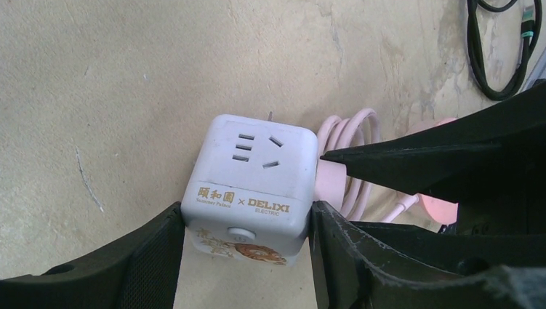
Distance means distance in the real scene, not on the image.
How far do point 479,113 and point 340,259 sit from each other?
88mm

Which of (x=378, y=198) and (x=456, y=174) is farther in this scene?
(x=378, y=198)

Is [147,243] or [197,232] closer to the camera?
[147,243]

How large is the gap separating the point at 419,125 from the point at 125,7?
27.3cm

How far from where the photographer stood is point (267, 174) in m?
0.141

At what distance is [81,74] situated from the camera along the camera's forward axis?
159 mm

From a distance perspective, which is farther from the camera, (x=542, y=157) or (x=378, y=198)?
(x=378, y=198)

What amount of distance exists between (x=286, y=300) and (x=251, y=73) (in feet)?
0.549

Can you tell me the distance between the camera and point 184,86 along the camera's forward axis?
187mm

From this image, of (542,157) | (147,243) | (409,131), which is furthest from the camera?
(409,131)

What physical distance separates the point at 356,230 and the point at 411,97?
23.8 centimetres

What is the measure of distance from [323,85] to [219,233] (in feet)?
0.498

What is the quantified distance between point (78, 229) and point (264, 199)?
10.3cm

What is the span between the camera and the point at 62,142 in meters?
0.156

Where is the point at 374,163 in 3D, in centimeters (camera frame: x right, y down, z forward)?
(5.1, 0.4, 15.9)

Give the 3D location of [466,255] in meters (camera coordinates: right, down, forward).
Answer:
(0.066, 0.034, 0.106)

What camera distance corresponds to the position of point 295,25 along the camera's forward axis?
0.229m

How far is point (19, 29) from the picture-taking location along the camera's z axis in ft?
0.477

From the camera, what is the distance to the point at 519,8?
41.8 centimetres

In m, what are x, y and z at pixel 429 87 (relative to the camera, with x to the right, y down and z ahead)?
(0.159, -0.068, 0.318)

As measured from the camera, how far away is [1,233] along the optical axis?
0.144 meters

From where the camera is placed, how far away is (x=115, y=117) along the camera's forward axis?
0.553 ft

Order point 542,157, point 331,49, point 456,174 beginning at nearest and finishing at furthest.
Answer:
1. point 542,157
2. point 456,174
3. point 331,49
